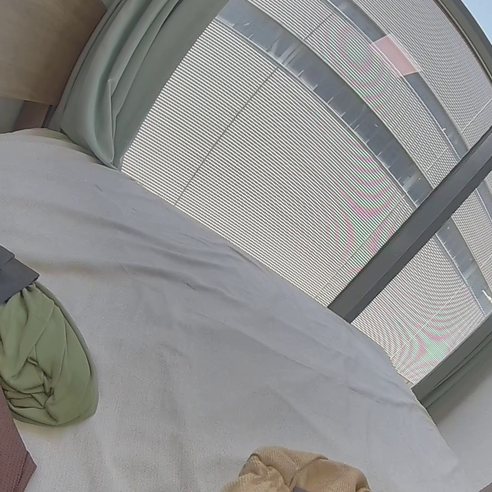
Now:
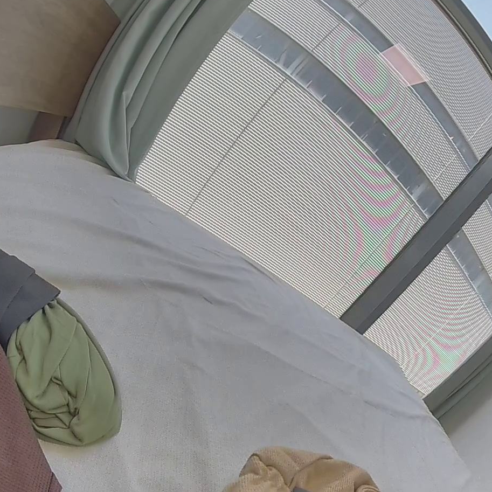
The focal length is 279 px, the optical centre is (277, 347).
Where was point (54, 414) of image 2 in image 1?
[30, 394]
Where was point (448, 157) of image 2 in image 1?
[439, 148]
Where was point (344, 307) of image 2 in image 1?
[331, 296]
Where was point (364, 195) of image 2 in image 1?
[352, 183]
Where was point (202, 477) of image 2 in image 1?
[179, 458]
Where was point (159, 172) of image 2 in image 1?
[145, 160]
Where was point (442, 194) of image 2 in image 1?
[432, 185]
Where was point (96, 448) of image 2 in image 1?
[71, 428]
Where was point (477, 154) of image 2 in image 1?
[468, 145]
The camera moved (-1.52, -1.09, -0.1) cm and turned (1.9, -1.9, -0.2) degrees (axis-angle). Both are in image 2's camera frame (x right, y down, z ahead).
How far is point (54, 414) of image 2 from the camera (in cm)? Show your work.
In image 1: (30, 394)
Lens distortion: too large to triangulate
Estimated depth: about 19.0 cm
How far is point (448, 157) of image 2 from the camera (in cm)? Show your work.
In image 1: (439, 148)
Lens distortion: too large to triangulate
Estimated depth: about 112.1 cm
